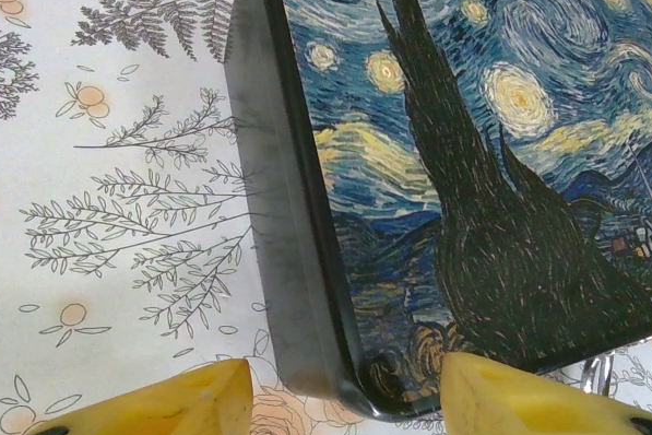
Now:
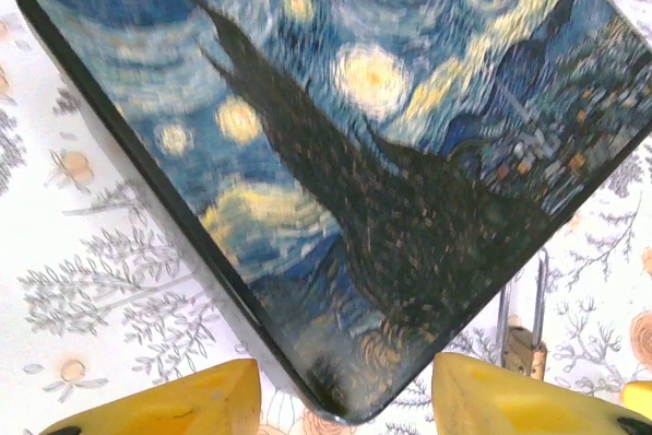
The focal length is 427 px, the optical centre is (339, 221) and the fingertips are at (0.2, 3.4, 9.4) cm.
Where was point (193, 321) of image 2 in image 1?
[209, 274]
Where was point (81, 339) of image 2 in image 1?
[85, 281]
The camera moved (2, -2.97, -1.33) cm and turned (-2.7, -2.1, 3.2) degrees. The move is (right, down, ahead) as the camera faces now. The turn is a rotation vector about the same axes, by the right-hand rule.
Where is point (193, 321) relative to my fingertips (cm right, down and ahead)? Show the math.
Same point in image 1: (209, 274)
Lens distortion: small
With the camera's turn undone = (209, 274) rotated by (2.7, 2.1, -3.2) degrees = (229, 260)
Parallax in y = 260 - 321 = -61 px
Pixels from centre = 260 - 221 = 39 px
Depth = (focal length * move down - pixels from centre * move ahead) / parallax = (427 * (-2.97) - 39 * (-1.33)) / (-61) = (-1268.19 - (-51.87)) / (-61) = -1216.32 / (-61) = 19.9 cm
Right of the camera = (x - centre x) * depth / focal length = (193 - 339) * 19.9 / 427 = -6.8 cm
Down from the camera = (y - centre y) * depth / focal length = (321 - 221) * 19.9 / 427 = 4.7 cm
From the fingertips = (right, down, depth) - fingertips = (-6.8, 4.7, 19.9) - (0.2, 3.4, 9.4) = (-7.0, 1.3, 10.5) cm
Would closing now pinch that exact spot? no
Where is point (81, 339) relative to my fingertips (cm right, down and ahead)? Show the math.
Same point in image 1: (85, 281)
Lens distortion: small
With the camera's turn undone = (85, 281) rotated by (2.7, 2.1, -3.2) degrees = (110, 273)
Parallax in y = 273 - 339 = -66 px
Pixels from centre = 273 - 221 = 52 px
Depth = (focal length * move down - pixels from centre * move ahead) / parallax = (427 * (-2.97) - 52 * (-1.33)) / (-66) = (-1268.19 - (-69.16)) / (-66) = -1199.03 / (-66) = 18.2 cm
Right of the camera = (x - centre x) * depth / focal length = (81 - 339) * 18.2 / 427 = -11.0 cm
Down from the camera = (y - centre y) * depth / focal length = (339 - 221) * 18.2 / 427 = 5.0 cm
From the fingertips = (right, down, depth) - fingertips = (-11.0, 5.0, 18.2) - (0.2, 3.4, 9.4) = (-11.2, 1.6, 8.8) cm
Would closing now pinch that exact spot? no
